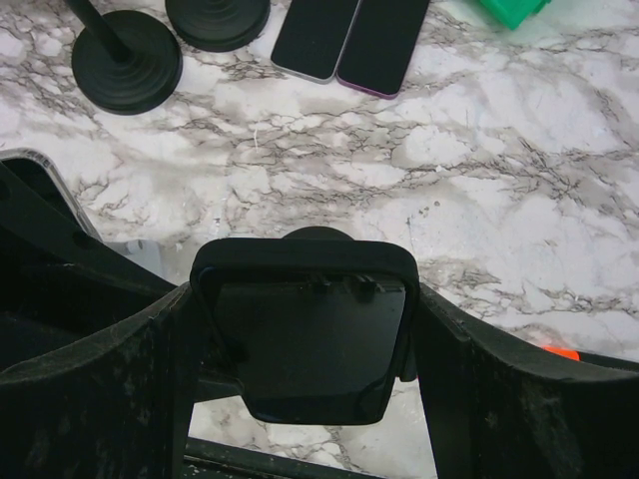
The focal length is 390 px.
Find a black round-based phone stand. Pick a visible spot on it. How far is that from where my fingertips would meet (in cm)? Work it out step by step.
Where the fingertips would meet: at (307, 293), depth ≈ 14.9 cm
Black round-based phone stand: at (214, 25), depth ≈ 40.6 cm
Forward = object depth - fingertip depth = 40.6 - 14.9 = 25.7 cm
Right of the fingertips ≈ -10.8 cm
Down from the fingertips ≈ -24.6 cm
Distance = sqrt(forward^2 + right^2 + down^2) = sqrt(25.7^2 + (-10.8)^2 + (-24.6)^2) = 37.2 cm
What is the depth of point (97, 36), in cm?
36.1
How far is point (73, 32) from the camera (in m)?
0.420
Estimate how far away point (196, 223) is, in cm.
39.6
